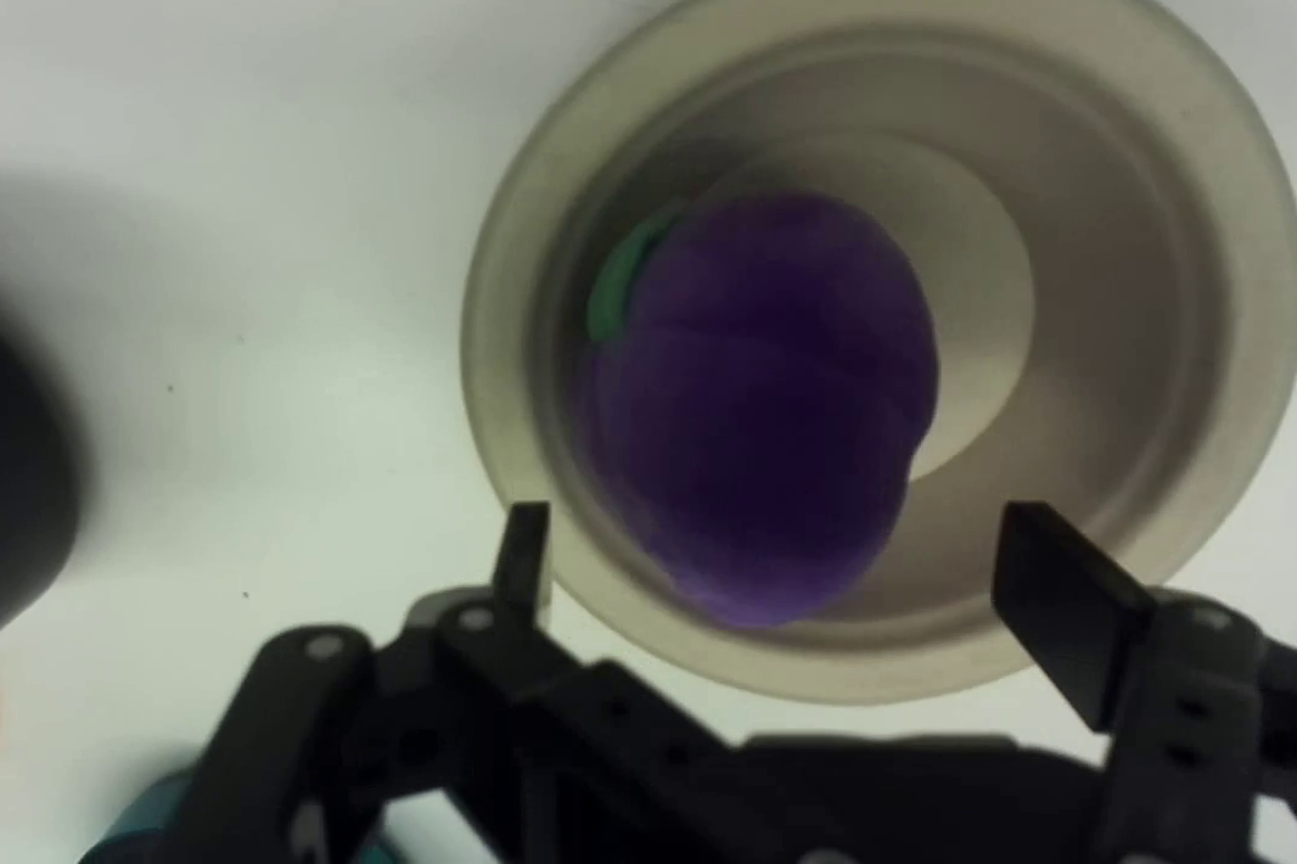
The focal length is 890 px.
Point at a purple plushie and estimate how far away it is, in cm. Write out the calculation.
Location: (762, 381)
Endpoints: (623, 317), (905, 485)
Span in pixels = sqrt((905 - 623)^2 + (485 - 317)^2) = 328 px
Real span: about 5.7 cm
Distance = focal length * real span / span in pixels = 890 * 5.7 / 328 = 15.5 cm
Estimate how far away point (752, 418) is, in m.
0.144
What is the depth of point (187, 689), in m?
0.286
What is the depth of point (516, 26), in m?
0.191
